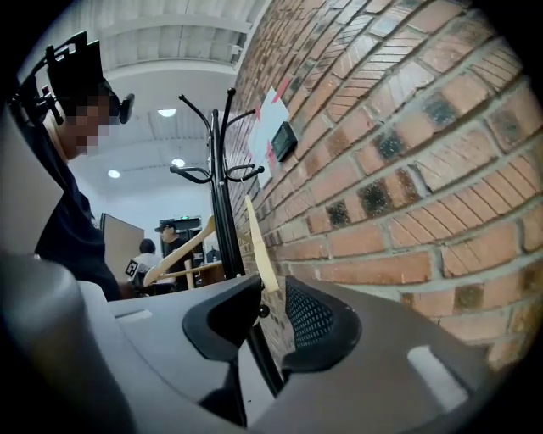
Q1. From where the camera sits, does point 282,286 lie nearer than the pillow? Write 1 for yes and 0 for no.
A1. No pillow in view

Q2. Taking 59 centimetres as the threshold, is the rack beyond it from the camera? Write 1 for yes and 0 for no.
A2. 0

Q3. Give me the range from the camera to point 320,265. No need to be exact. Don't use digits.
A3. Twenty-nine centimetres

